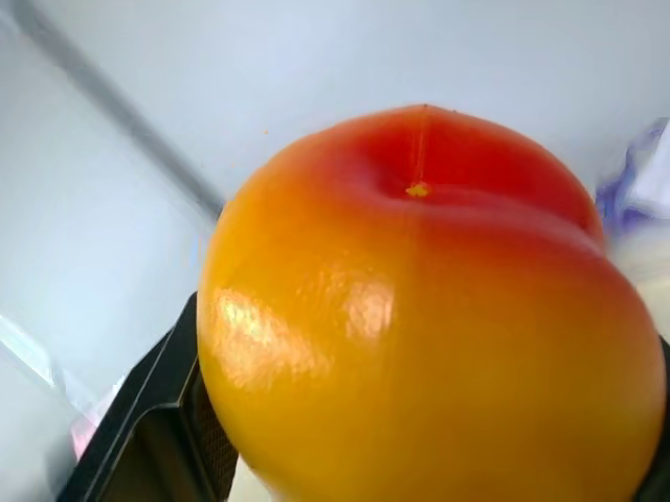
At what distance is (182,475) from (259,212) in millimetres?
43

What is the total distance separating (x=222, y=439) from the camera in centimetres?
6.8

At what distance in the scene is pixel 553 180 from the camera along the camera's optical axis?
0.224ft

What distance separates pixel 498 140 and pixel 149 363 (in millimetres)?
67

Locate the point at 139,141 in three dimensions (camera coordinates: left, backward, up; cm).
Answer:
(37.5, -81.2, 21.6)

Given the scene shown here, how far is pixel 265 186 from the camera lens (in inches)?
2.59

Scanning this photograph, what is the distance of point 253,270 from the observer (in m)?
0.059

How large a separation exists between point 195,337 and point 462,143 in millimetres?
54

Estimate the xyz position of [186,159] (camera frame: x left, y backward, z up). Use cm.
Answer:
(28.0, -81.0, 18.0)

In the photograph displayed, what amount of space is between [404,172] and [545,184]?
0.024 metres

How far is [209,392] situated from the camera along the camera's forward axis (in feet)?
0.208

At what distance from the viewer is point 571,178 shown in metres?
0.071

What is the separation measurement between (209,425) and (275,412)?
15 mm

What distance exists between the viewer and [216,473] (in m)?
0.069

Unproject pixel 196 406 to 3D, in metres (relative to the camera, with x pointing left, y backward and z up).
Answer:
(0.020, -0.062, -0.023)

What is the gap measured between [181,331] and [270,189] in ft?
0.090

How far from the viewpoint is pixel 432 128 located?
6.9 centimetres

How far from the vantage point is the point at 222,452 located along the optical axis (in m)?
0.069
